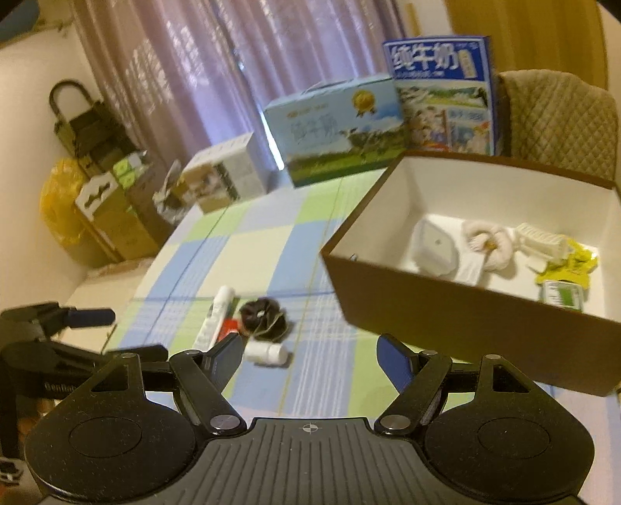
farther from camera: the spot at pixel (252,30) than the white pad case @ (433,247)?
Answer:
yes
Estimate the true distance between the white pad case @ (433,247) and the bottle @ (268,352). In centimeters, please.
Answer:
24.1 cm
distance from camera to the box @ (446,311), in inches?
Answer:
9.1 in
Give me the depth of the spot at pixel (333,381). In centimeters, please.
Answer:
30.9 cm
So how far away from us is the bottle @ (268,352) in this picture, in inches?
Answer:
13.2 in
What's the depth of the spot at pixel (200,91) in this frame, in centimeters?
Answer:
136.0 cm
